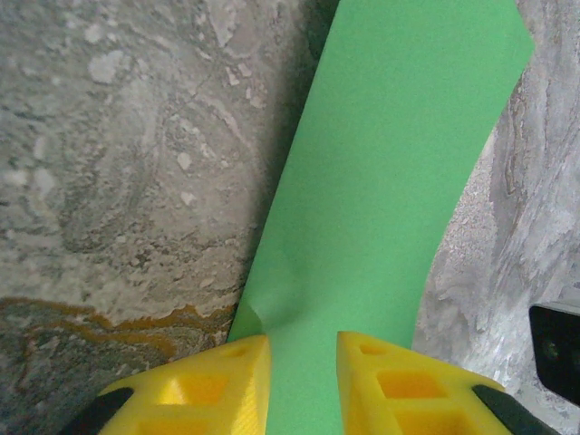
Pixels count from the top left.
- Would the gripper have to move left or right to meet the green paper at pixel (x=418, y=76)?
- right
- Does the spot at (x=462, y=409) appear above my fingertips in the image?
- no
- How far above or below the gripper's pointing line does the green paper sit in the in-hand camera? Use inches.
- up by 2.5 inches
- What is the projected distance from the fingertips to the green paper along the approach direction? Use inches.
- 1.8 inches
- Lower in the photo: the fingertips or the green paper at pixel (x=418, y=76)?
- the fingertips
